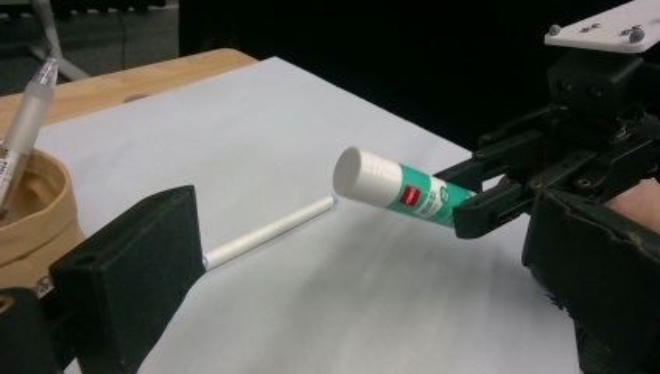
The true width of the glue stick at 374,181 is 1 inch.
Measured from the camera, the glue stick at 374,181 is 6 inches away.
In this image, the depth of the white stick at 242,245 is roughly 10 inches.
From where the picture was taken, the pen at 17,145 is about 7 inches away.
